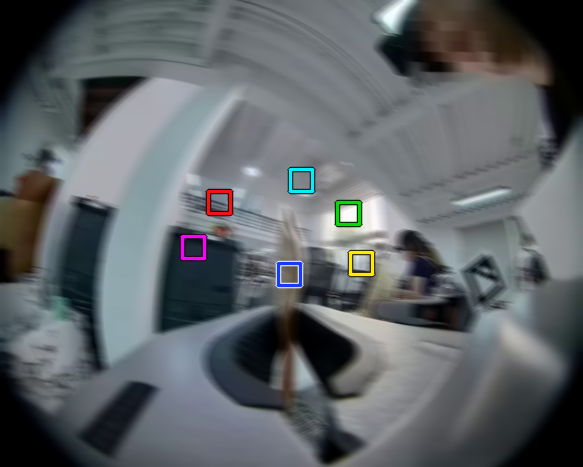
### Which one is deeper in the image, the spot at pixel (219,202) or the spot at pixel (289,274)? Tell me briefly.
Farther: the spot at pixel (219,202)

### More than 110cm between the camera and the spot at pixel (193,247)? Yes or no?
No

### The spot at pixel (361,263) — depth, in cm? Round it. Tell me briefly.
The depth is 524cm.

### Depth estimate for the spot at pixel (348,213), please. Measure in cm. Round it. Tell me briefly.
Roughly 612cm from the viewpoint.

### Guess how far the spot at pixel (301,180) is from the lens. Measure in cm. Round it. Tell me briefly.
I'd estimate 641cm.

